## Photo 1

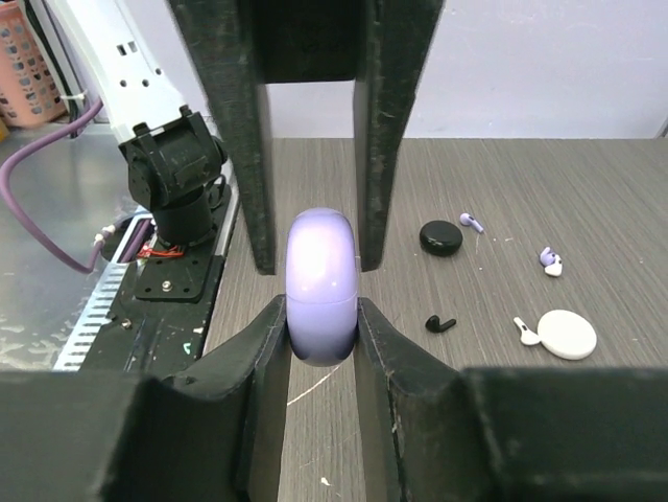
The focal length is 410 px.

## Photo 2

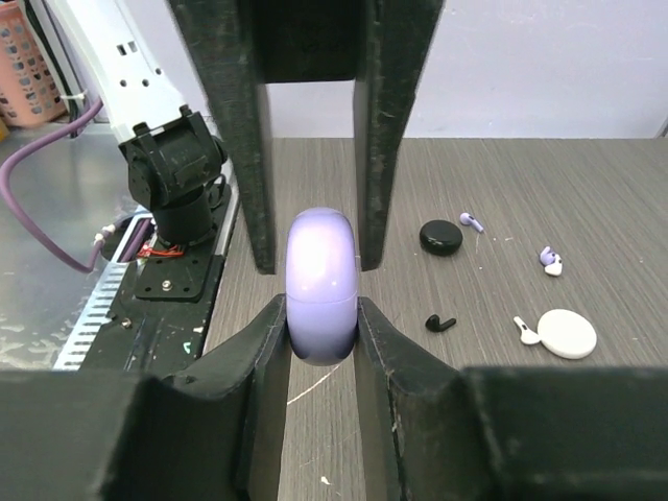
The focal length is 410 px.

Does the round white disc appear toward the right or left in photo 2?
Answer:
Right.
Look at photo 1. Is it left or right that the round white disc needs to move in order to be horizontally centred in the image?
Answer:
Left.
